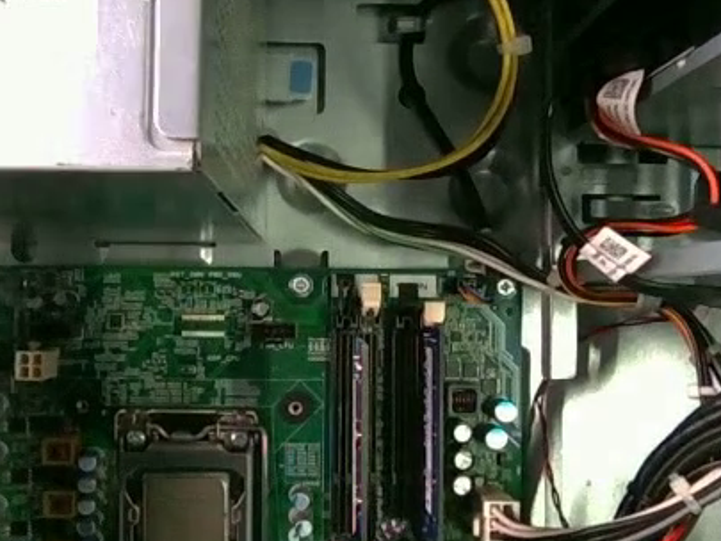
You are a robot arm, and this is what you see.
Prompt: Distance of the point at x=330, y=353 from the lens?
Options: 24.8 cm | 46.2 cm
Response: 24.8 cm

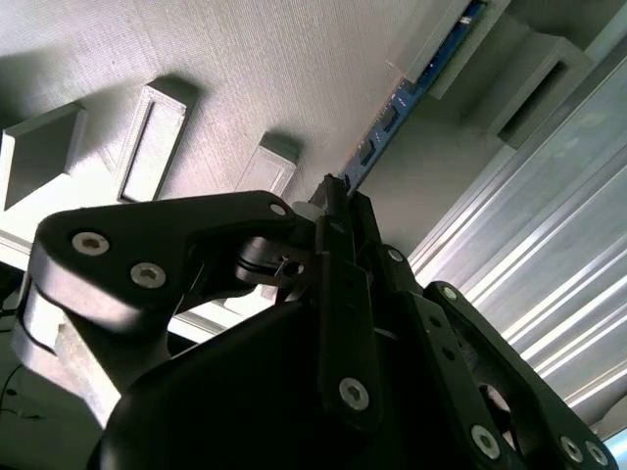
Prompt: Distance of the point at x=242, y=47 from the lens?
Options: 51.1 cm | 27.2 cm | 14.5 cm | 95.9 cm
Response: 14.5 cm

